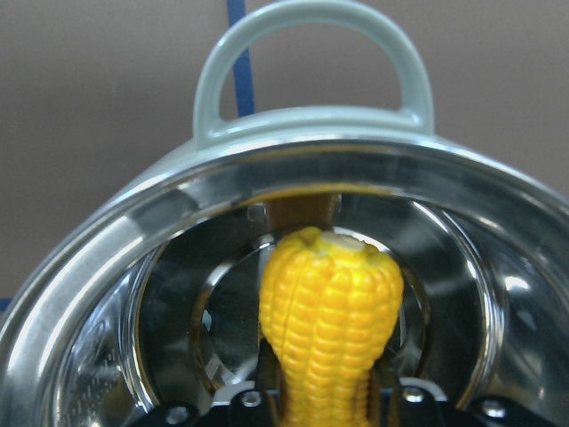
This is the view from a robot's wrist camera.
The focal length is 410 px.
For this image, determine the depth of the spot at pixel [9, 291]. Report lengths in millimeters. Approximately 263 mm
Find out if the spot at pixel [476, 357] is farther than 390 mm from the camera No
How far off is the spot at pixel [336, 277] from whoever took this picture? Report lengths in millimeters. Approximately 119 mm
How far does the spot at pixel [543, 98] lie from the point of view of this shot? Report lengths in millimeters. Approximately 244 mm
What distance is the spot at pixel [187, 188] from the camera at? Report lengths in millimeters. Approximately 115 mm
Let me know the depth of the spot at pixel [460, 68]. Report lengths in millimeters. Approximately 237 mm
